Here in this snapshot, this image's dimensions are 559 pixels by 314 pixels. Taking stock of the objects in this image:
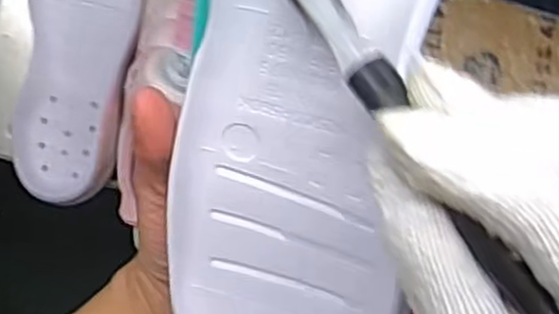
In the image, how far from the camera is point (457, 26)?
0.619 meters

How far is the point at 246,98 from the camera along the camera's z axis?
292mm

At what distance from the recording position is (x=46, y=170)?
58.2 centimetres

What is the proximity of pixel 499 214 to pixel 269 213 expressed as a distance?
124 millimetres

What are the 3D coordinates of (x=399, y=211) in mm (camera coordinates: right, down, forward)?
(35, 16, 221)

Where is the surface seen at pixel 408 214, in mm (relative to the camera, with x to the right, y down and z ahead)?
(38, 17, 220)

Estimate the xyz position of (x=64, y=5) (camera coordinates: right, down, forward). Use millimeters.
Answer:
(-163, -115, 587)

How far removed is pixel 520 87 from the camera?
63.2 centimetres

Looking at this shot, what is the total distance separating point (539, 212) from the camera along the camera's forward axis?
0.198 metres

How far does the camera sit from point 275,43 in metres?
0.280

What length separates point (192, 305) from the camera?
0.319m

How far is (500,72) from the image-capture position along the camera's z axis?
2.043ft

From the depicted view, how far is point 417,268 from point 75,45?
0.436 metres

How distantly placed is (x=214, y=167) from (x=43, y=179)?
312 mm

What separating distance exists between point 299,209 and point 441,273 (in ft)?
0.310

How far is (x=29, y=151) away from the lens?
579mm

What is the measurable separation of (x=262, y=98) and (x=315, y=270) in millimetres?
74
